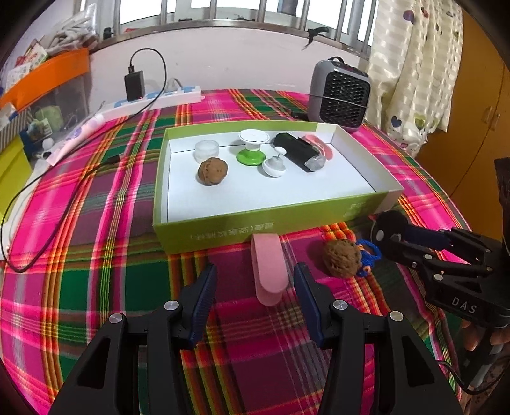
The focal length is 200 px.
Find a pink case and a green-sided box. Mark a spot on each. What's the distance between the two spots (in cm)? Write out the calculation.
Pink case: pixel (267, 270), depth ≈ 11.9 cm
Green-sided box: pixel (271, 220), depth ≈ 13.7 cm
Offset across the image ≈ 3.1 cm
Depth offset = 13.7 - 11.9 = 1.8 cm
Distance = √(offset across the image² + depth offset²) = √(3.1² + 1.8²) = 3.6 cm
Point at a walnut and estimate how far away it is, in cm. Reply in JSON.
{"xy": [212, 171], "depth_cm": 17.0}
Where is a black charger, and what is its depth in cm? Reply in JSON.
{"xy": [135, 86], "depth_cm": 29.1}
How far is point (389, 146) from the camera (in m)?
0.338
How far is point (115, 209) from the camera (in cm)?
15.7
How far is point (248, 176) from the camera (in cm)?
20.1
